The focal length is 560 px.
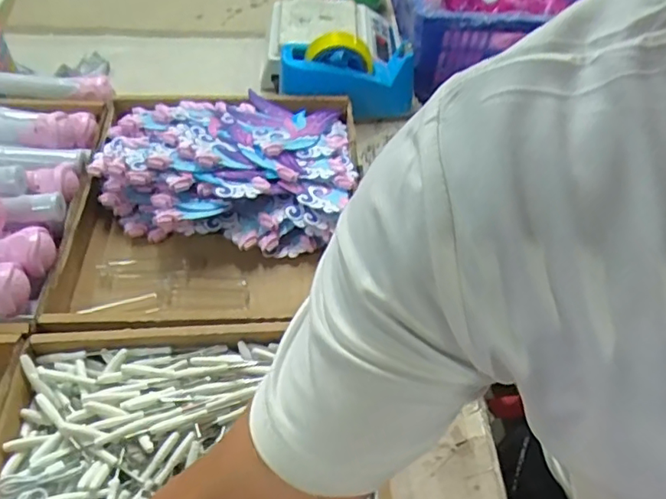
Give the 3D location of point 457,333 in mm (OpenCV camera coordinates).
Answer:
(46, 31, 206)

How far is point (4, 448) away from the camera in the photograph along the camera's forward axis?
491mm

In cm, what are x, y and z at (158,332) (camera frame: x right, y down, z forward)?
(-17.7, 8.4, 56.8)

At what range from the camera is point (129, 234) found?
0.69 metres

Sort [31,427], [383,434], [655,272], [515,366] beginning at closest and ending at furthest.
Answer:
[655,272] < [515,366] < [383,434] < [31,427]

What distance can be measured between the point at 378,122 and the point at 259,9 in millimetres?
446

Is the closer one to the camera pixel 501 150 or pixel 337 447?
pixel 501 150

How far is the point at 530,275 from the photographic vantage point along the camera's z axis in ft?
0.63

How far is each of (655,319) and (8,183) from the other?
2.175 feet

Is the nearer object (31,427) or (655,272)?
(655,272)

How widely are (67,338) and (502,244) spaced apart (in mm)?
499

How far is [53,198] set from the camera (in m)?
0.64

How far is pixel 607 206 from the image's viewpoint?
0.586 feet

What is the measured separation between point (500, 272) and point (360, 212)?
0.07 meters

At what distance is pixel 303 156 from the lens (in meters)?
0.73

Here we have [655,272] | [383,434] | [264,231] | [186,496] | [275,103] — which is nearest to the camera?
[655,272]

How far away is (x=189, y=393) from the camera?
1.770ft

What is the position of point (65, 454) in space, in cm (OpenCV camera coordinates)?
(-23.9, 18.3, 50.1)

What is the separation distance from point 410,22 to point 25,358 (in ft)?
2.59

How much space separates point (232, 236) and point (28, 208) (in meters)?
0.23

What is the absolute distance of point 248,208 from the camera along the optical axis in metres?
0.68

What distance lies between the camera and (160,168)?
65.3 centimetres

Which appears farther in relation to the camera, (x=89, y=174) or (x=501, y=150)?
(x=89, y=174)
